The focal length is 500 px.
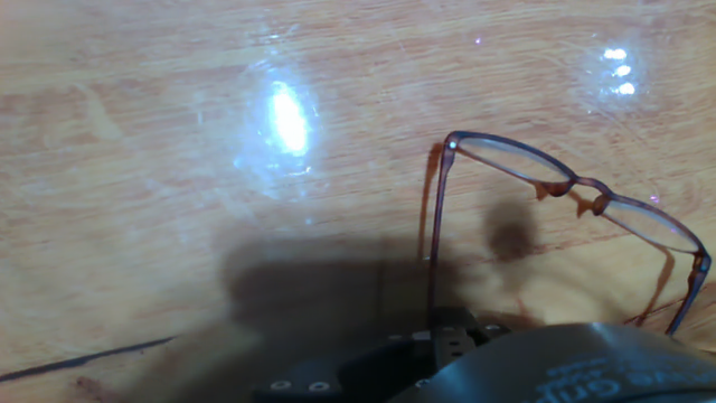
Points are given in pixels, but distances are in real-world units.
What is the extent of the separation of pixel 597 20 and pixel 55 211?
0.245 meters

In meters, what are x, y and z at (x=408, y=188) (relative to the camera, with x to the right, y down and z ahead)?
(0.019, -0.007, 0.220)

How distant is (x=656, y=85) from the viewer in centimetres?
24.1

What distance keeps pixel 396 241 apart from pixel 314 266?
1.45 inches

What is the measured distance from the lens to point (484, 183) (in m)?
0.226

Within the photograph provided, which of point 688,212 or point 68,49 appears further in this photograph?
point 688,212

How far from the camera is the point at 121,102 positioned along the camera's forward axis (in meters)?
0.197

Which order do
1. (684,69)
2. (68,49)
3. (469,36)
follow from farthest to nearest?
1. (684,69)
2. (469,36)
3. (68,49)

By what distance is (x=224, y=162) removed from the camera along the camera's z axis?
0.205 meters

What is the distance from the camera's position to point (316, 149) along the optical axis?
0.695ft

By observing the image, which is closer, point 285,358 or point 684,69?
point 285,358

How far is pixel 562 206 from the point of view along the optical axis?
0.234 metres

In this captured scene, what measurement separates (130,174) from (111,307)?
2.07 inches

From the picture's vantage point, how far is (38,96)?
19.2 centimetres

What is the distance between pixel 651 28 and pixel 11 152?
280 millimetres

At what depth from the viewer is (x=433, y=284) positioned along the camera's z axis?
22.3 cm

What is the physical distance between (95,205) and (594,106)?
0.717 feet

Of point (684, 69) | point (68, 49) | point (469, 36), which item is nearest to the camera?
point (68, 49)

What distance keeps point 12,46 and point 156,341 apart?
12.5cm

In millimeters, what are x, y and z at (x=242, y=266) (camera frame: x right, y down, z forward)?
(-50, 26, 208)

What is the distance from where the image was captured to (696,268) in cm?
24.8

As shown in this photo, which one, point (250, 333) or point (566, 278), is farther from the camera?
point (566, 278)

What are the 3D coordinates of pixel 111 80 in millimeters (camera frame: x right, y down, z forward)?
(-98, -48, 196)
